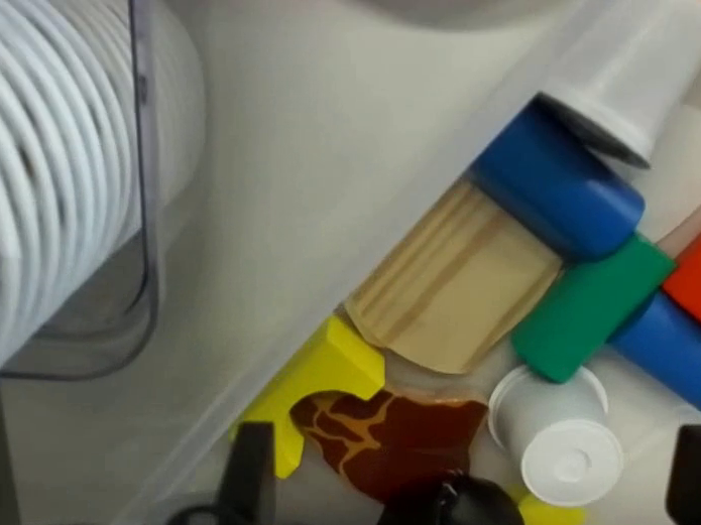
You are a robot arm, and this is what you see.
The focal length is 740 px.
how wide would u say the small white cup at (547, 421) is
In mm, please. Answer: 38 mm.
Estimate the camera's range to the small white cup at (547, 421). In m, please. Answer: 0.277 m.
